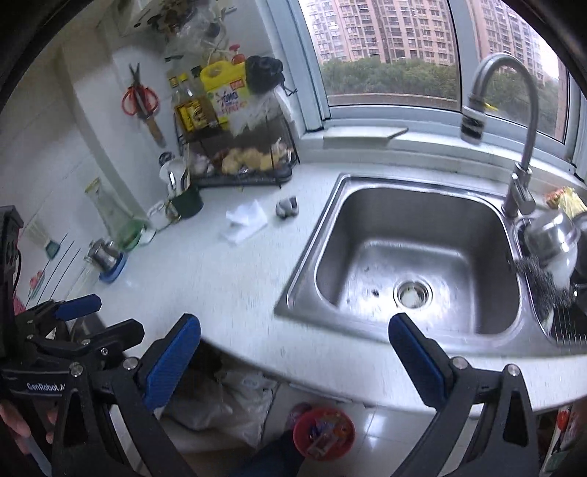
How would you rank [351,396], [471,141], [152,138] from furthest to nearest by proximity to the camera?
[152,138], [471,141], [351,396]

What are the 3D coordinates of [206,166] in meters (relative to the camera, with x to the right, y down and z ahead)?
(-0.300, -0.280, 0.662)

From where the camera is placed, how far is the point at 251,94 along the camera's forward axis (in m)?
0.43

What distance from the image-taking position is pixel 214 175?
0.64 meters

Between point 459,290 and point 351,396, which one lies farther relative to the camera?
point 459,290

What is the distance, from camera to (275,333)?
12.11 inches

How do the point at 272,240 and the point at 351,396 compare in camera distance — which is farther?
the point at 272,240

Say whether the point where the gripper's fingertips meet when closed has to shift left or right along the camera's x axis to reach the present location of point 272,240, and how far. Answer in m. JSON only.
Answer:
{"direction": "left", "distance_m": 0.049}

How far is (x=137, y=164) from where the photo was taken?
52.5cm

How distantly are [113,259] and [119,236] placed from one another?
8.6cm

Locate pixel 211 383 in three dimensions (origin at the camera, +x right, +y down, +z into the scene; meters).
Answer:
(-0.289, 0.453, 0.617)

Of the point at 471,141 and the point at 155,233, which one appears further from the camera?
the point at 155,233

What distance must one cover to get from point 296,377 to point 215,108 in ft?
2.07

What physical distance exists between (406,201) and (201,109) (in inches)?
24.49

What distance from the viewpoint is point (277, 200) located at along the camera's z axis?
531 mm

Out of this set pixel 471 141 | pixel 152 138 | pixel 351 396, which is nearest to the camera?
pixel 351 396

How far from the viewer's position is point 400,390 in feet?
0.69

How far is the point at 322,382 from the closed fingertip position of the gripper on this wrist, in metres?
0.18

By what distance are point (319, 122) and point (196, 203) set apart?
438mm

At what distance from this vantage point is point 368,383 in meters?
0.23

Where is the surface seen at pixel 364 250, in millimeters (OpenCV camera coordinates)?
(191, -1, 600)

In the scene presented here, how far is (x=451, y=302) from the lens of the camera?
441 millimetres

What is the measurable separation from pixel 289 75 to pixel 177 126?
1.306ft

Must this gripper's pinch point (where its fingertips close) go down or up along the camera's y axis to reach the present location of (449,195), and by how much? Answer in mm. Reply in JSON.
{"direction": "up", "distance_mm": 167}

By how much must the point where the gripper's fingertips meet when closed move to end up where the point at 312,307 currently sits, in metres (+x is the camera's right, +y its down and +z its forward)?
(0.022, 0.048, 0.192)

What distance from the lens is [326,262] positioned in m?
0.41

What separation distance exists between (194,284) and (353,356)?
1.070ft
